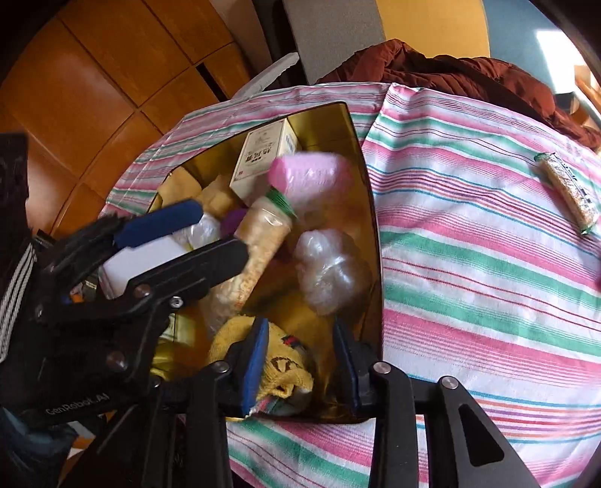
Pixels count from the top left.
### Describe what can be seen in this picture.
A black gripper with blue pads reaches toward a gold-coloured bin of assorted items, including a white box, a pink object and a yellow cloth-like item, on a table covered with a striped cloth, with a small packet and dark reddish-brown fabric nearby.

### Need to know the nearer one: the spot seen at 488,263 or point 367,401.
Pretty sure it's point 367,401.

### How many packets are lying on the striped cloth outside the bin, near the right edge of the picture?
There is one packet there.

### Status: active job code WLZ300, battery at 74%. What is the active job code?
The active job code is WLZ300.

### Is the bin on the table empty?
No, the bin has several items in it.

